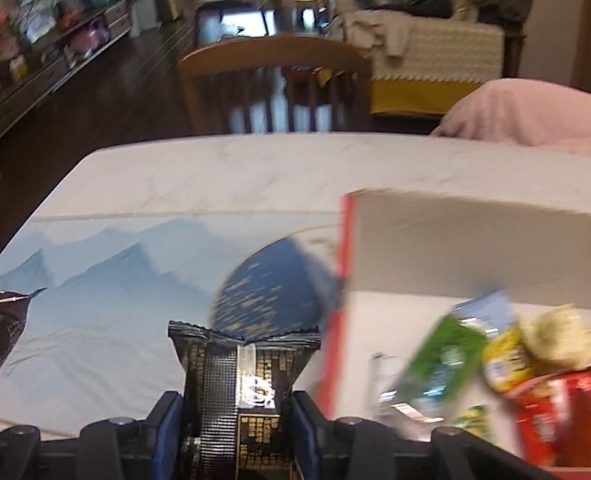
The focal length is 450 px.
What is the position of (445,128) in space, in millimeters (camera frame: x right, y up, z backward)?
(296, 221, -844)

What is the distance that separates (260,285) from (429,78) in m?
1.732

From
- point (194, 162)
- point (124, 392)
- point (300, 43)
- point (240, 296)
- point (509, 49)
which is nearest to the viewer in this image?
point (124, 392)

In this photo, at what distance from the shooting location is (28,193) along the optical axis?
198.2 centimetres

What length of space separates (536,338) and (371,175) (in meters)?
0.306

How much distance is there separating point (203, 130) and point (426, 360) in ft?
2.900

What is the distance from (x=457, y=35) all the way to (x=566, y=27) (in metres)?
0.613

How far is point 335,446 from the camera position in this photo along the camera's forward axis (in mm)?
95

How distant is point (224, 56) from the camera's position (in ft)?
3.170

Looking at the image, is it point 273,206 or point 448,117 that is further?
point 448,117

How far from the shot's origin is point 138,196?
1.827ft

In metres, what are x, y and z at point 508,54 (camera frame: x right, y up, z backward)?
(0.978, 0.855, -1.784)

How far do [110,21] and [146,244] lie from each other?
155.14 inches

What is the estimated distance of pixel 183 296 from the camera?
1.388ft

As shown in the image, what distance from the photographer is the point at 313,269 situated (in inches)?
17.42

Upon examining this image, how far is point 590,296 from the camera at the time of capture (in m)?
0.370

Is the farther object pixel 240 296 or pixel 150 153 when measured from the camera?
pixel 150 153

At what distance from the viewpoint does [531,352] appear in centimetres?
31.8

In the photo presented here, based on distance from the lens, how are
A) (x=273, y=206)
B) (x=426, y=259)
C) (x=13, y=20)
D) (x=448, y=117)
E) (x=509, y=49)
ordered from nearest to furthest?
(x=426, y=259) < (x=273, y=206) < (x=448, y=117) < (x=509, y=49) < (x=13, y=20)

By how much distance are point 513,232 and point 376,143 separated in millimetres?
307

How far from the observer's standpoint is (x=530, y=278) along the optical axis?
373 mm

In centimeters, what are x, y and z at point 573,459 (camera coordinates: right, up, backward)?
(18.4, -13.0, -22.6)

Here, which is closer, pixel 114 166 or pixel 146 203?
pixel 146 203
